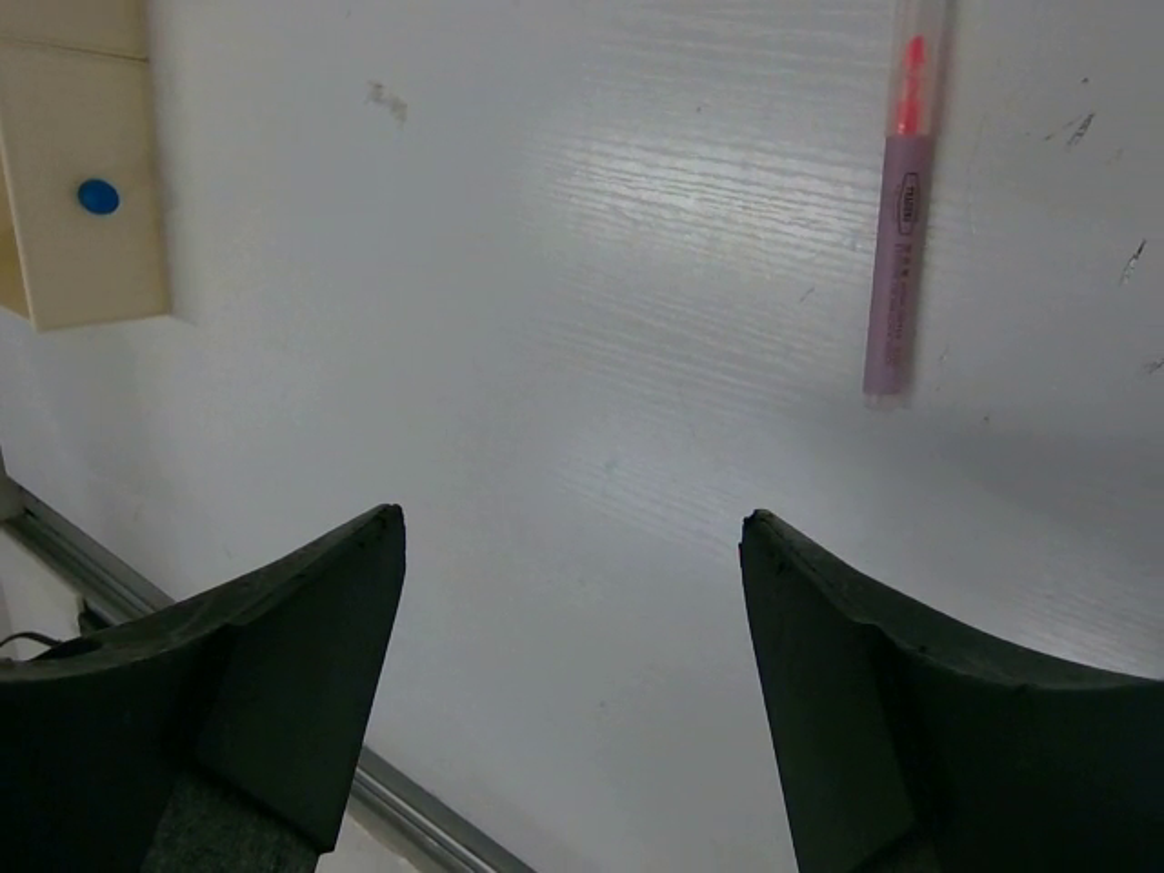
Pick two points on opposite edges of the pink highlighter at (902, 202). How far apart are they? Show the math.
True size ≈ 1.2 cm
Edge pixels: (883, 201), (926, 205)
Size in pixels = √((926 − 883)² + (205 − 201)²) = 43 px
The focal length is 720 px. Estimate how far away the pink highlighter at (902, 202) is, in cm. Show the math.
Depth = focal length × true size / size in pixels = 720 × 1.2 / 43 = 20.1 cm
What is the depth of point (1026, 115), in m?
0.19
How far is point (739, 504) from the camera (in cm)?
26.6
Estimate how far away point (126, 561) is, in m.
0.60
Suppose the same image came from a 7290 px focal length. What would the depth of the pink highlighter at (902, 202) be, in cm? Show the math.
Depth = focal length × true size / size in pixels = 7290 × 1.2 / 43 = 203.4 cm
